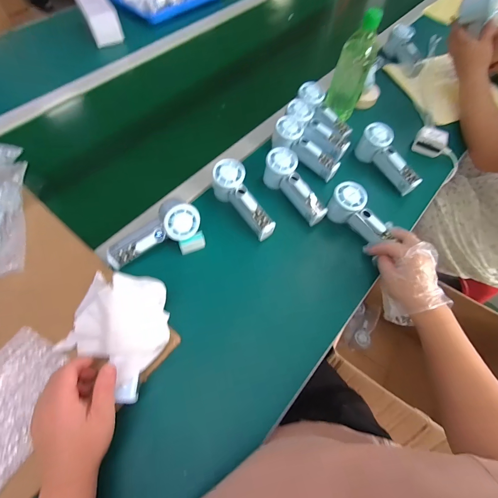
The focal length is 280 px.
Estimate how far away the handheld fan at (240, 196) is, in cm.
50.7
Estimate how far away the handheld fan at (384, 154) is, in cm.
57.5
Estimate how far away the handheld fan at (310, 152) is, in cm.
57.6
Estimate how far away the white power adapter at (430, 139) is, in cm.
62.1
